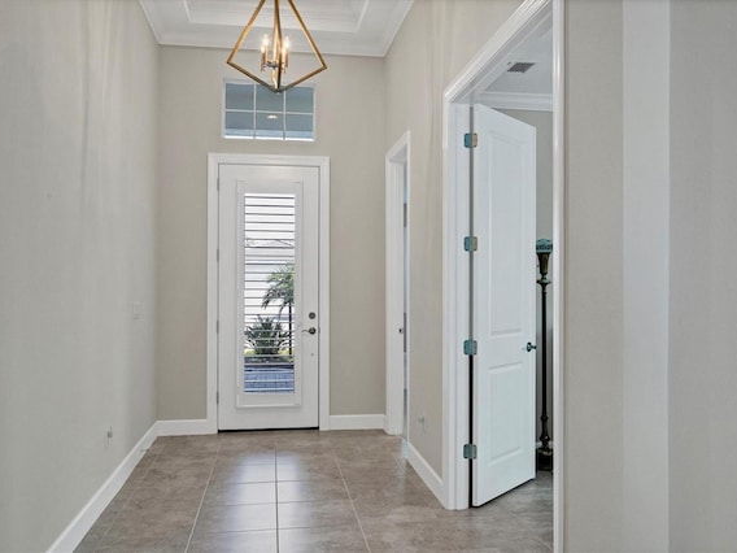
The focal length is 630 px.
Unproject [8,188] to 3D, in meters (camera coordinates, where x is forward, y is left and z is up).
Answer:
(2.31, 1.31, 0.32)

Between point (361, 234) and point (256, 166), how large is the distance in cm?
108

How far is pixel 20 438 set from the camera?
241cm

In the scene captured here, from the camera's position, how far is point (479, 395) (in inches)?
138

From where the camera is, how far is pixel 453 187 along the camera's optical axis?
3.56m

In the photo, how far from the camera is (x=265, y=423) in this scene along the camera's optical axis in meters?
5.45

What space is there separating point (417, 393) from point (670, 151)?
294 centimetres

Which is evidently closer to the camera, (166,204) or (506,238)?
(506,238)

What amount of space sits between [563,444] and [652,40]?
1299mm

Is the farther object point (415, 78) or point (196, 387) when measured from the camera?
point (196, 387)

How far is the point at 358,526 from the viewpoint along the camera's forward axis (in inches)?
130

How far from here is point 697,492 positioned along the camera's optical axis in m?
1.54

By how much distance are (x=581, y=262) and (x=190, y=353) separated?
4.06 metres

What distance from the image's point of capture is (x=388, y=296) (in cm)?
540

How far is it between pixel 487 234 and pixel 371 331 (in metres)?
2.23

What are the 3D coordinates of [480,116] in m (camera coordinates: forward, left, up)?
(3.58, -0.64, 0.92)

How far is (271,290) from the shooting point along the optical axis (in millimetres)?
5454

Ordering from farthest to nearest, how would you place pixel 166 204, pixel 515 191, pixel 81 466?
pixel 166 204 → pixel 515 191 → pixel 81 466

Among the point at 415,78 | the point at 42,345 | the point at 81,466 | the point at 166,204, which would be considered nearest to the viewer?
the point at 42,345

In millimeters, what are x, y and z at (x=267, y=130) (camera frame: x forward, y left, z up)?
(5557, 886, 1288)

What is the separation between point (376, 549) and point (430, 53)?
2.96m

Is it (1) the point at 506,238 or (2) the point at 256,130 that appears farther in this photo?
(2) the point at 256,130

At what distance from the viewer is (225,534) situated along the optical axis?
126 inches
